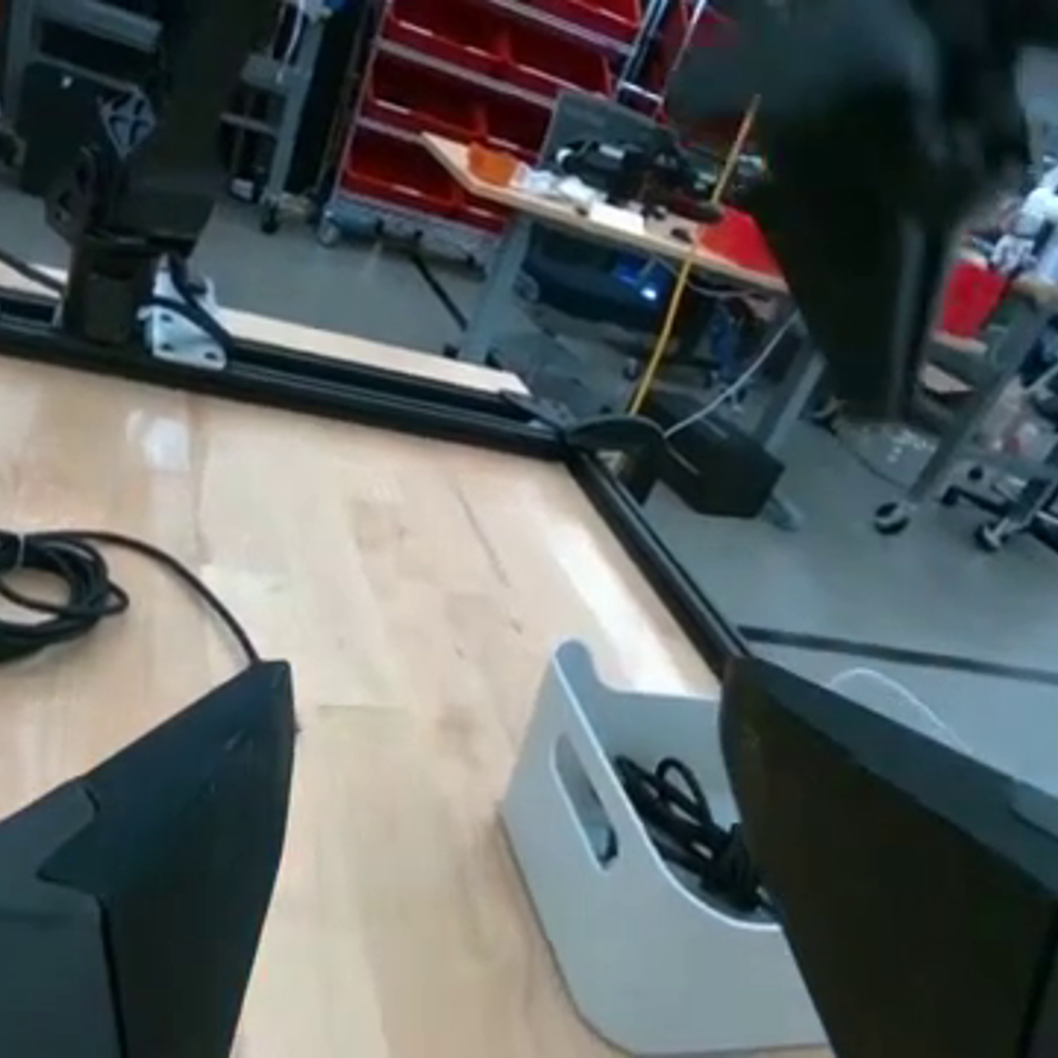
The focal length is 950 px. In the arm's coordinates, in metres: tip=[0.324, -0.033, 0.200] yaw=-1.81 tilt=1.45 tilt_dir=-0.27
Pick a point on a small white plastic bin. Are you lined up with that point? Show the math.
Small white plastic bin: at (680, 971)
Going straight down, the gripper lands: below the image
Error right in the image ~ 0.125 m
Error up in the image ~ 0.109 m
Image right, in the arm's axes = (cos(yaw), sin(yaw)) = (cos(-1.81), sin(-1.81)) = (-0.237, -0.972)
Image up, in the arm's axes = (-sin(yaw), cos(yaw)) = (0.972, -0.237)
Move = error right * image right + error up * image up = 0.125 * (-0.237, -0.972) + 0.109 * (0.972, -0.237) = (0.076, -0.147) m
Goal = tip + move = (0.324, -0.033) + (0.076, -0.147) = (0.400, -0.180) m
Length of the move = sqrt(0.076**2 + (-0.147)**2) = 0.165 m
Lined up (within 0.02 m)? 0.165 >= 0.02, so no
